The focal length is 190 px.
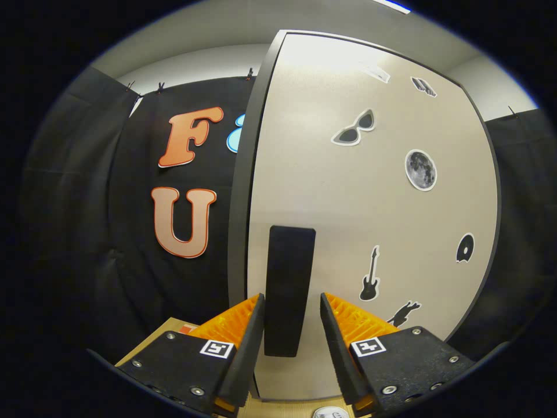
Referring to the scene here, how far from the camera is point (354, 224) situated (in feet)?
0.481

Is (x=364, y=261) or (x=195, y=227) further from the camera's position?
(x=195, y=227)

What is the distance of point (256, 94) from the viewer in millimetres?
150

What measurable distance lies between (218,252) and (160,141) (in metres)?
0.617

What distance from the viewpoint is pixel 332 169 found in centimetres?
14.8

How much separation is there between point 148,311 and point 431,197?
43.12 inches

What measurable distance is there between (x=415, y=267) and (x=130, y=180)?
0.996 m

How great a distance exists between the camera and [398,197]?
0.477 feet

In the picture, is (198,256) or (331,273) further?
(198,256)

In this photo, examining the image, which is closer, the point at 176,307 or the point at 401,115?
the point at 401,115

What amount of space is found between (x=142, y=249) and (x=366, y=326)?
0.876 meters

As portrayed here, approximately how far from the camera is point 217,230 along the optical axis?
25.35 inches

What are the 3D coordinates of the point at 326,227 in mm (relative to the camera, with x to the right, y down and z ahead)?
(39, 17, 148)

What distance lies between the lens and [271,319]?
0.127 meters

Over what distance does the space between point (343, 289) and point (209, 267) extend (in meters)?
0.609

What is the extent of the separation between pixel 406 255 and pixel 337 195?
94 mm

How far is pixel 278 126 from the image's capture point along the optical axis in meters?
0.150

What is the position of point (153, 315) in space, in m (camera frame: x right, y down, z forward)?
(-0.624, 0.577, 0.627)

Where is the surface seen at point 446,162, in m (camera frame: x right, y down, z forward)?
(0.183, -0.063, 0.141)

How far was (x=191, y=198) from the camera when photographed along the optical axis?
0.650 m

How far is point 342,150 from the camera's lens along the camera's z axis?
0.484 ft
